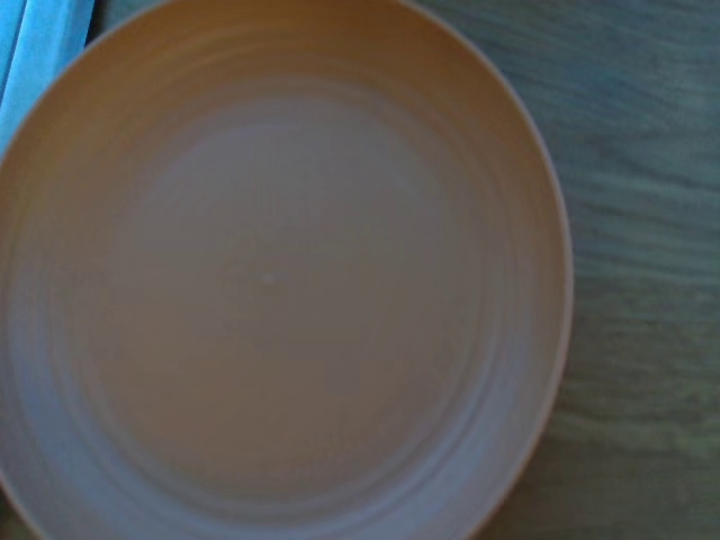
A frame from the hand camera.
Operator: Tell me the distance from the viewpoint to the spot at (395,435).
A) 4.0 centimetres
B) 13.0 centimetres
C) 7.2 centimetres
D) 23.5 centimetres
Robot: D
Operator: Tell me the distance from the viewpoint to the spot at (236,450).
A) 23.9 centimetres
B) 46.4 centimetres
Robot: A
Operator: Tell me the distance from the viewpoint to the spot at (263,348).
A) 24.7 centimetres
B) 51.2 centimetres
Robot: A
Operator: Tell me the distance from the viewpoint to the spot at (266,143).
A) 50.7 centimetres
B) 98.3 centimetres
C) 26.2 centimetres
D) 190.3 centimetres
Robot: C
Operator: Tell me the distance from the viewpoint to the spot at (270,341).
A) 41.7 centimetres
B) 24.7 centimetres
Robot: B
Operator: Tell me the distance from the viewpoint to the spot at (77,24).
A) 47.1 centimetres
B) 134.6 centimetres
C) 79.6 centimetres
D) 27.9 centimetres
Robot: D
